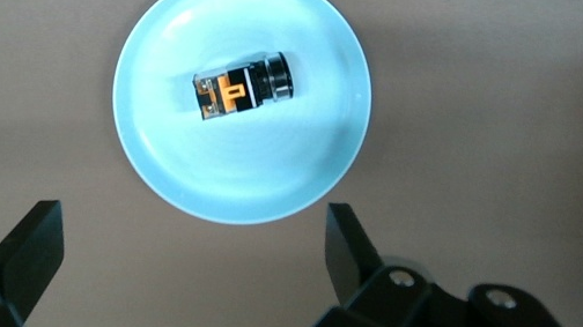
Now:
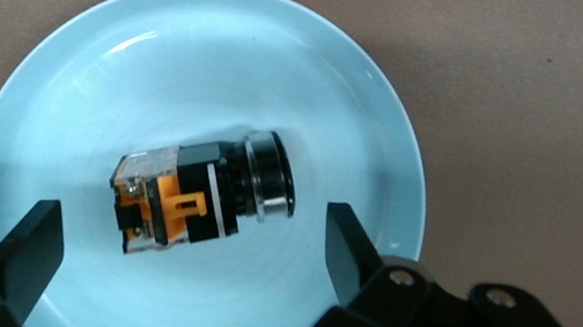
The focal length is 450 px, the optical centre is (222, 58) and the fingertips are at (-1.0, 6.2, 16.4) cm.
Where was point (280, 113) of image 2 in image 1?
[284, 43]
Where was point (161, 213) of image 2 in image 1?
[221, 96]
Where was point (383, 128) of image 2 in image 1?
[345, 49]
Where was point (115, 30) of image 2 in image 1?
[184, 2]
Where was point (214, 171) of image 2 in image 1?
[248, 72]
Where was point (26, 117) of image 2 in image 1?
[139, 54]
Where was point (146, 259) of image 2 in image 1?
[214, 122]
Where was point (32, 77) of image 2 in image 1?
[143, 32]
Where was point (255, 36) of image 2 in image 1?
out of view
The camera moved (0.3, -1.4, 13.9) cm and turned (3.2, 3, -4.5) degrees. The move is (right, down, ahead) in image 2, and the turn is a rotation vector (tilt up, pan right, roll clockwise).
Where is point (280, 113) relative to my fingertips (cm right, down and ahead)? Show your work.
Same point in image 1: (284, 43)
Lens distortion: small
Corrected for the turn = (284, 43) rotated by (-3.2, -3, 4.5) degrees = (260, 72)
Disparity in y = 72 - 113 = -41 px
Pixels from centre = 72 - 58 = 14 px
Depth = (focal length * move down - pixels from centre * move ahead) / disparity = (450 * (-1.4) - 14 * 13.9) / (-41) = (-630 - 194.6) / (-41) = -824.6 / (-41) = 20.1 cm
Right of the camera = (x - centre x) * depth / focal length = (280 - 222) * 20.1 / 450 = 2.6 cm
Down from the camera = (y - centre y) * depth / focal length = (113 - 58) * 20.1 / 450 = 2.5 cm
From the fingertips = (right, down, depth) - fingertips = (2.6, 2.5, 20.1) - (-1.0, 6.2, 16.4) = (3.6, -3.7, 3.7) cm
Would the fingertips close on that exact spot? no
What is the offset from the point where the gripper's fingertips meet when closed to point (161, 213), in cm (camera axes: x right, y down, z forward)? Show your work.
Same point in image 1: (221, 96)
Lens distortion: small
Corrected for the turn = (221, 96) rotated by (-3.2, -3, 4.5) degrees = (193, 120)
Disparity in y = 120 - 213 = -93 px
Pixels from centre = 120 - 58 = 62 px
Depth = (focal length * move down - pixels from centre * move ahead) / disparity = (450 * (-1.4) - 62 * 13.9) / (-93) = (-630 - 861.8) / (-93) = -1491.8 / (-93) = 16.0 cm
Right of the camera = (x - centre x) * depth / focal length = (161 - 222) * 16.0 / 450 = -2.2 cm
Down from the camera = (y - centre y) * depth / focal length = (213 - 58) * 16.0 / 450 = 5.5 cm
From the fingertips = (right, down, depth) - fingertips = (-2.2, 5.5, 16.0) - (-1.0, 6.2, 16.4) = (-1.2, -0.7, -0.4) cm
Would the fingertips close on that exact spot? yes
